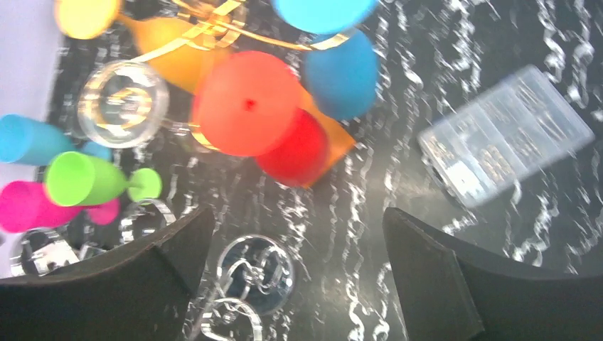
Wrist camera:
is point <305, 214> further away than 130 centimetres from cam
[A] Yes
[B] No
[B]
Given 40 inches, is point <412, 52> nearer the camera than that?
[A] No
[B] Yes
[B]
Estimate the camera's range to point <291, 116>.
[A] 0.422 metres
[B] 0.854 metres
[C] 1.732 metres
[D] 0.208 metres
[D]
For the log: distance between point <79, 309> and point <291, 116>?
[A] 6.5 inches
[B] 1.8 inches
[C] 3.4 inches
[A]
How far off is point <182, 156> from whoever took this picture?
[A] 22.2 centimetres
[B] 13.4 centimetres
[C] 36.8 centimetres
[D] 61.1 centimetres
[D]
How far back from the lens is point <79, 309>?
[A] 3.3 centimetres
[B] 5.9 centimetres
[B]
